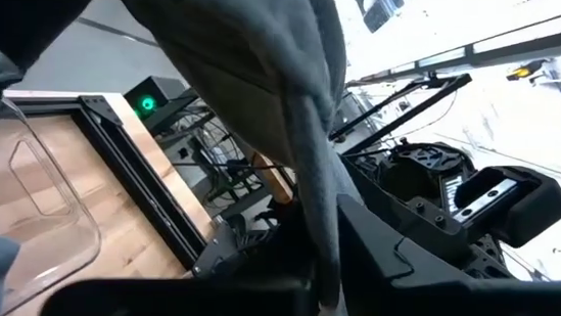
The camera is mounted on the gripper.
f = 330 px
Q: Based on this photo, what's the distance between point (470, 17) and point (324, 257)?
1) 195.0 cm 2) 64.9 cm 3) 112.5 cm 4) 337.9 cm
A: 4)
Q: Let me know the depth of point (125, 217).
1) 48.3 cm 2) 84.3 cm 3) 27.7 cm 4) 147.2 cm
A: 1)
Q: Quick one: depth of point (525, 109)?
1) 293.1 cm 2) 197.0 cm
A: 1)
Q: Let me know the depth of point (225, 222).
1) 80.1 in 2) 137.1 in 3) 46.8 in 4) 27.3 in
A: 4)
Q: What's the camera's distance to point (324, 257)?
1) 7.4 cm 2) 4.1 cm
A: 1)
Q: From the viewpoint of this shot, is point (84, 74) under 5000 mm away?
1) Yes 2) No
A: 1)
